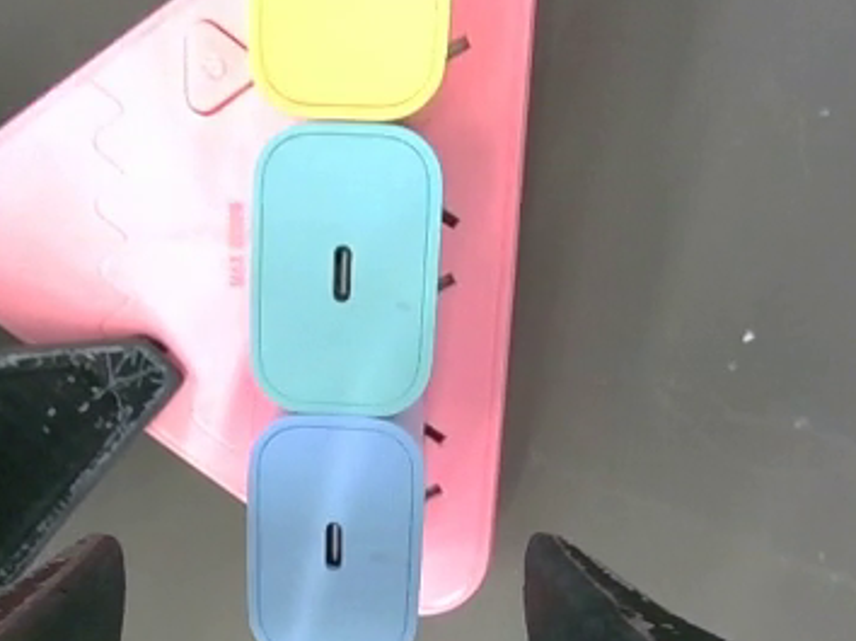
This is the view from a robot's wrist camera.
Is the gripper going to be short of the pink socket block even after moving 28 millimetres in the direction it points? Write 1 for yes and 0 for no.
Answer: 1
What's the left-right separation from the fingertips to the pink socket block (millimeters)?
Answer: left by 43 millimetres
